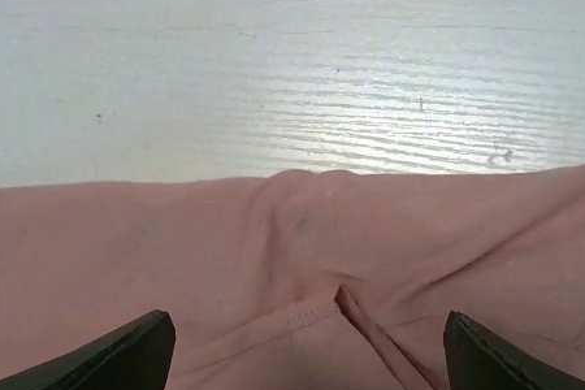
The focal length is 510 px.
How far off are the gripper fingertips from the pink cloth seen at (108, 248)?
Something like 140 mm.
